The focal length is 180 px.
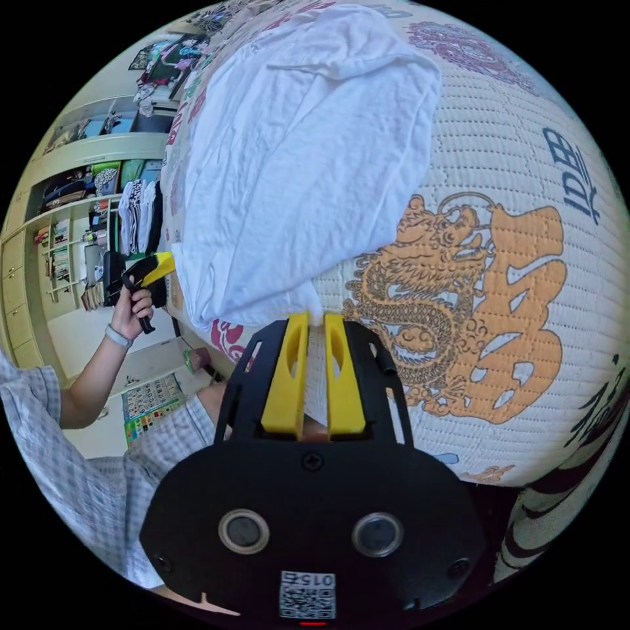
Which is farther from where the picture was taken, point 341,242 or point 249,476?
point 341,242

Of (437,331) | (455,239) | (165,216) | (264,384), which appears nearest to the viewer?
(264,384)

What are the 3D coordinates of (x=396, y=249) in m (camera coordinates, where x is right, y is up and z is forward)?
(0.063, 0.052, 0.126)

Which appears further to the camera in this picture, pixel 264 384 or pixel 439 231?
pixel 439 231

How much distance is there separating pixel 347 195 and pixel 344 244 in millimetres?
40

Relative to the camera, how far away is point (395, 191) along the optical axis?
0.11m

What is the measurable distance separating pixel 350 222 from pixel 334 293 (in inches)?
2.53

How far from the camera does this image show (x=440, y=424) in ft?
0.44

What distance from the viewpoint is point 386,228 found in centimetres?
12.0

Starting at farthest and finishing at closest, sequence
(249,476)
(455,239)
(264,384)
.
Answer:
1. (455,239)
2. (264,384)
3. (249,476)

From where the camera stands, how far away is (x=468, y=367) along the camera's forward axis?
11.2 centimetres

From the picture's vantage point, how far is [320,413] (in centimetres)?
22.2

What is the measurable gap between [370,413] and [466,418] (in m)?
0.14

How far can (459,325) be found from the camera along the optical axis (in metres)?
0.11

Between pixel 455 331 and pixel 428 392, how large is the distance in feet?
0.20

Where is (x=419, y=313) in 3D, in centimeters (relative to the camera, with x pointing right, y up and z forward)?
(8.0, 0.4, 12.8)

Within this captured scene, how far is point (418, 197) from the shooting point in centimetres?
10.5

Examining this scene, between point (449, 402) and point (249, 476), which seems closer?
point (249, 476)

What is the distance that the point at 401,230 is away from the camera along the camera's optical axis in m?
0.12

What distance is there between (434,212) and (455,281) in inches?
2.03

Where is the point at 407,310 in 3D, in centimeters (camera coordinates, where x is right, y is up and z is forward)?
(7.3, 0.7, 13.3)

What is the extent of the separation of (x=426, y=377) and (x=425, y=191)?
0.15 metres

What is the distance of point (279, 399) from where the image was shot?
68mm
